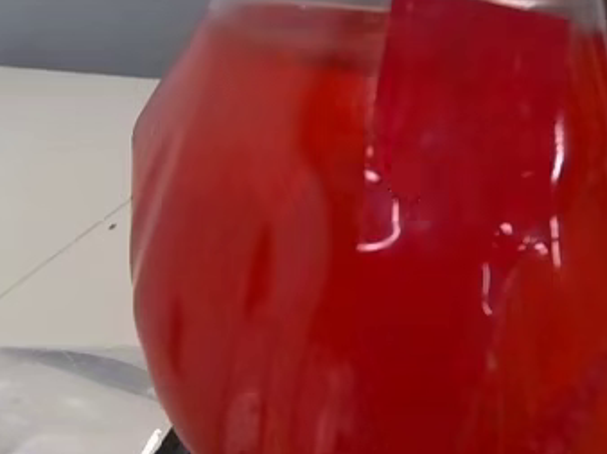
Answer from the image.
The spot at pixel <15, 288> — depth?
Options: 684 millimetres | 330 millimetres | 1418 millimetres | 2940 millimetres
330 millimetres
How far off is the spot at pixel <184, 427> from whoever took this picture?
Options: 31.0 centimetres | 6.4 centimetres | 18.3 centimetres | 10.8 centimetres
6.4 centimetres
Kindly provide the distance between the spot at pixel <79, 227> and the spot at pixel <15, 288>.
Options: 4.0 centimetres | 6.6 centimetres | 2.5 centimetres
6.6 centimetres
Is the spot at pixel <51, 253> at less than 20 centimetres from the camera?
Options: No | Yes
No
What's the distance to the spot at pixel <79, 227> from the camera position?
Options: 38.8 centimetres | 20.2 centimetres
38.8 centimetres
